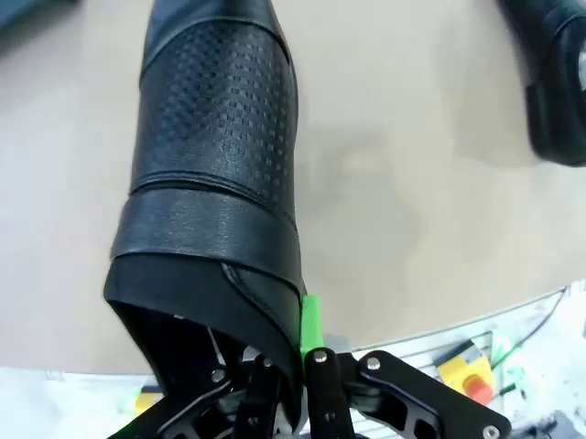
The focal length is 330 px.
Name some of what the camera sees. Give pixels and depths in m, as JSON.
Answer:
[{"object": "black shoe", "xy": [215, 183], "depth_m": 0.099}]

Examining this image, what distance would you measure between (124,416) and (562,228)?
69.7cm

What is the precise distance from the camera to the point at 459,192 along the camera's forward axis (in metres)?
0.276

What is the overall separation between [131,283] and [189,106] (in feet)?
0.206

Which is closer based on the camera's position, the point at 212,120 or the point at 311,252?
the point at 212,120

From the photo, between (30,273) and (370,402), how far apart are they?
0.372 m

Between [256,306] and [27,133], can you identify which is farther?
[27,133]

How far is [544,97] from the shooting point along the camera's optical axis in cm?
22.1

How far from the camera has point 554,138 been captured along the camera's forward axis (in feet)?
0.735

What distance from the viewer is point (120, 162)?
0.863 feet

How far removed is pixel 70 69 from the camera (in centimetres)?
24.0

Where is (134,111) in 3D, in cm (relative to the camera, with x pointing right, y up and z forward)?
(-14.0, 9.9, 25.3)

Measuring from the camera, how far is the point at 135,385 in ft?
1.502

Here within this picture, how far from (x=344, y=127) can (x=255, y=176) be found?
0.577 feet

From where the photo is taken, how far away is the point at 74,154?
26.0 centimetres

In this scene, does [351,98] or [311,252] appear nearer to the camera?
[351,98]

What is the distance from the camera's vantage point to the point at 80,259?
282mm

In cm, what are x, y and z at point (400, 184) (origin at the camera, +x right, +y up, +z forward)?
(9.0, 3.5, 27.3)
